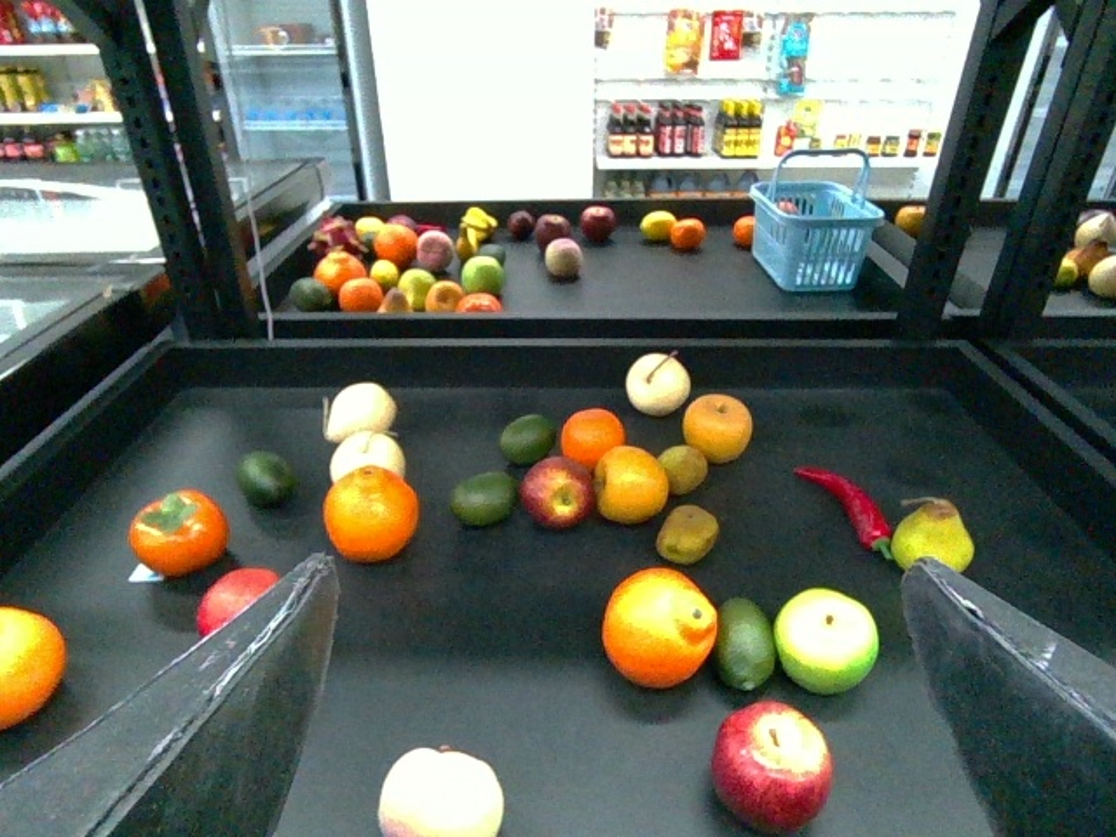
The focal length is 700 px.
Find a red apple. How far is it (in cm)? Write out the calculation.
Location: (768, 764)
Edge pixels: (712, 766), (832, 766)
Size in the image = 832 - 712 = 120 px
Physical size ~ 8.1 cm
Depth = focal length * physical size / size in the image = 700 * 8.1 / 120 = 47.2 cm
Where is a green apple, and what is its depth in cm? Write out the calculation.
Location: (823, 640)
Edge pixels: (773, 641), (879, 641)
Size in the image = 879 - 773 = 106 px
Physical size ~ 8.5 cm
Depth = focal length * physical size / size in the image = 700 * 8.5 / 106 = 56.1 cm
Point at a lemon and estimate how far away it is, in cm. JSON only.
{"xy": [658, 227], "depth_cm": 168.1}
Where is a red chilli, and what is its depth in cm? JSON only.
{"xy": [862, 506], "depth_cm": 76.3}
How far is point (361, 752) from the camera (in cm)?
54.2
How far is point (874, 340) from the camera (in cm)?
109.2
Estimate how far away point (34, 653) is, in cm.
55.2
